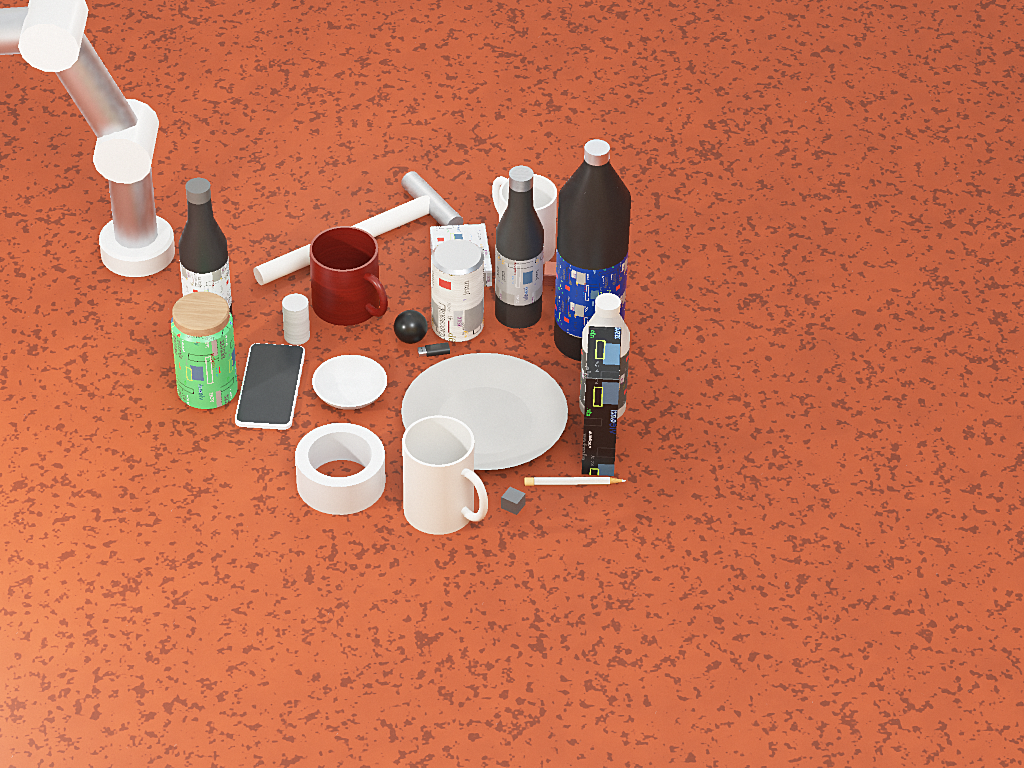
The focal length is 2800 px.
**Question:** Give the depth of the bottle located at (519,255) relative to the camera.
(A) 171 cm
(B) 347 cm
(C) 244 cm
**Answer:** (B) 347 cm

**Question:** How far does the camera sit from the jar located at (204,350)?
(A) 666 cm
(B) 336 cm
(C) 1319 cm
(D) 2611 cm
**Answer:** (B) 336 cm

**Question:** Work out how far the spot at pixel (579,740) is from the camera's viewpoint.
(A) 308 cm
(B) 72 cm
(C) 149 cm
**Answer:** (A) 308 cm

**Question:** What depth would a depth sensor at the camera report for the spot at pixel (404,246)?
(A) 366 cm
(B) 724 cm
**Answer:** (A) 366 cm

